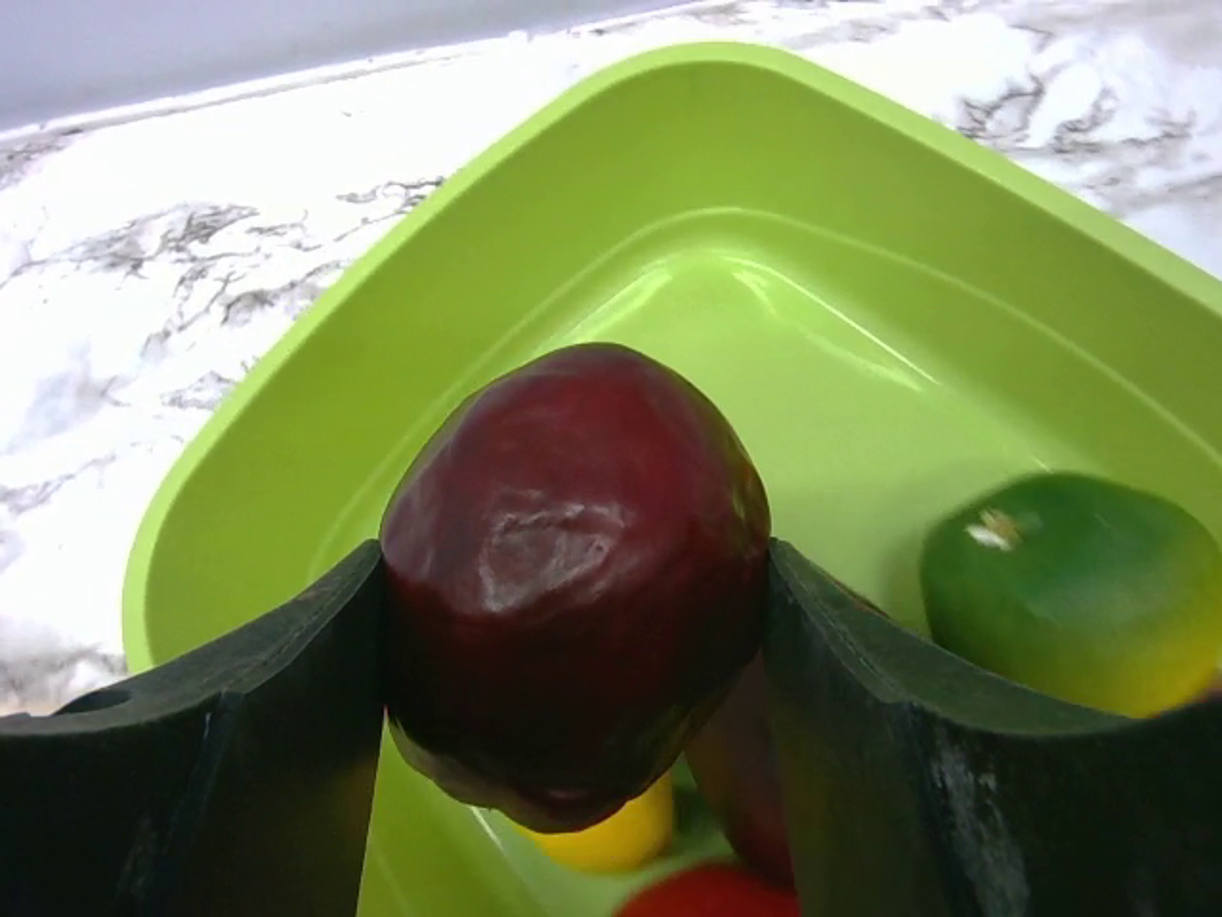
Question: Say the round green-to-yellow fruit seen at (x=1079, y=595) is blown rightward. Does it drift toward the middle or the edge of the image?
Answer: the edge

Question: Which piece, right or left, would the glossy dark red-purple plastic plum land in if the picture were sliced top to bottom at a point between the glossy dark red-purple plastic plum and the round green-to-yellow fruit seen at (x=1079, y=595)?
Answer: left

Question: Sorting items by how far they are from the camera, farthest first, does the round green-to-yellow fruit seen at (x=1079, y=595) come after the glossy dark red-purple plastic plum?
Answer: no

